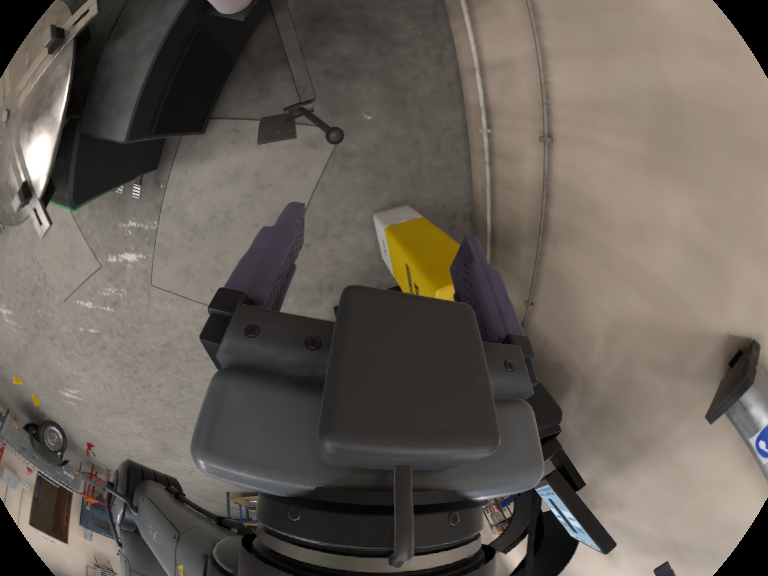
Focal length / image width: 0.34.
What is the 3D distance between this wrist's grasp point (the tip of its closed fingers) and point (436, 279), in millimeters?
629

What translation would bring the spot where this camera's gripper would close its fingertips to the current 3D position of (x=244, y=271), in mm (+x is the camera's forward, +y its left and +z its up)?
(-63, 54, -24)

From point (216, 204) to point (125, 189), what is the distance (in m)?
0.56

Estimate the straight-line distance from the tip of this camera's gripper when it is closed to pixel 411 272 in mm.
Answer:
768

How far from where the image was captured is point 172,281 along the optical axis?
1.13 metres

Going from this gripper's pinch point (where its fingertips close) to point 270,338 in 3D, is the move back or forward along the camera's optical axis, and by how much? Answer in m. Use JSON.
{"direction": "back", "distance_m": 0.089}

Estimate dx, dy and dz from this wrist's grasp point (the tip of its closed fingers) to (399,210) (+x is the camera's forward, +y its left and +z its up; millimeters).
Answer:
(1111, -77, 353)

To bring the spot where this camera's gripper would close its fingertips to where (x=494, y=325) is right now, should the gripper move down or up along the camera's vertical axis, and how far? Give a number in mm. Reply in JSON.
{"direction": "down", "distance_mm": 46}

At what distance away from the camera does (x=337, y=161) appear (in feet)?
3.62

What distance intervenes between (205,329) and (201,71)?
3.066ft

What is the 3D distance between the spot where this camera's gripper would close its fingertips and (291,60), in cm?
71.8

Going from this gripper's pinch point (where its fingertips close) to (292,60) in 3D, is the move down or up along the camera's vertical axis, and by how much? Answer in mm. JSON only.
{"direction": "up", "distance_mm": 583}

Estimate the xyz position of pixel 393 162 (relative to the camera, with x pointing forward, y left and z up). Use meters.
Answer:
(1.177, -0.046, 0.607)

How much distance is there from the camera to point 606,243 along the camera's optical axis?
647 mm

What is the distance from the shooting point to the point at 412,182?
1.26m

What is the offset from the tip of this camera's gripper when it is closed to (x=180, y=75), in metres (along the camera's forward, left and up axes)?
(0.228, 0.542, 0.536)

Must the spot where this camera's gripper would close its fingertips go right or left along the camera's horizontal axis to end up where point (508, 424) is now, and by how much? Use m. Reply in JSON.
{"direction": "right", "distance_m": 0.035}

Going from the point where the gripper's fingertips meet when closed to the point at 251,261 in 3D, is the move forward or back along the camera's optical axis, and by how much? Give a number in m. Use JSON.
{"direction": "back", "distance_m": 0.058}

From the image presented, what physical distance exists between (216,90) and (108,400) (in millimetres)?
2809

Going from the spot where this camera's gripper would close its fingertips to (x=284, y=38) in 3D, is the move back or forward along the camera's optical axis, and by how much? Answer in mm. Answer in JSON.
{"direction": "forward", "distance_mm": 291}
